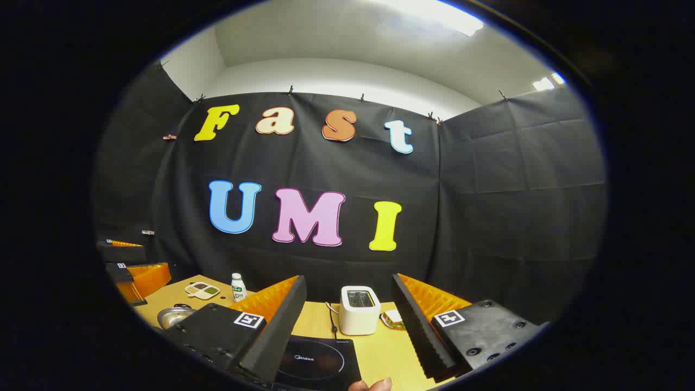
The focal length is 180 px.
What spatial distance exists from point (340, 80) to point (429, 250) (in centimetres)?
177.0

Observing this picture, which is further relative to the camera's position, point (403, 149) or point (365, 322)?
point (403, 149)

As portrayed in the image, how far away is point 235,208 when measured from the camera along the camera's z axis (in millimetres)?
847

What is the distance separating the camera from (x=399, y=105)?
1.31 metres

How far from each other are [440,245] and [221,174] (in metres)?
1.41

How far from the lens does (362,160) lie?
3.371 ft

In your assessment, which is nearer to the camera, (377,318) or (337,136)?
(377,318)

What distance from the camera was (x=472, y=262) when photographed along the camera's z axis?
727mm

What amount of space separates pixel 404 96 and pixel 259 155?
1.56m

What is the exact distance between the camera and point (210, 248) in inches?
29.81

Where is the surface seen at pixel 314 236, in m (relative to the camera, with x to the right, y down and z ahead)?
(-0.182, 0.222, 0.911)

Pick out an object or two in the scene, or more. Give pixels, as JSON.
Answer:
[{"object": "divided snack dish", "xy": [201, 290]}]

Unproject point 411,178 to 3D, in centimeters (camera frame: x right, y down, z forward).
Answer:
(40.0, -15.8, 105.4)

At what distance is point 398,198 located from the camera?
101.5cm

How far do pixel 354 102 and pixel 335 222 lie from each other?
982mm

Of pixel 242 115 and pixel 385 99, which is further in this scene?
pixel 385 99

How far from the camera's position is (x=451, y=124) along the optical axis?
108.0cm

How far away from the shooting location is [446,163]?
1.07 metres
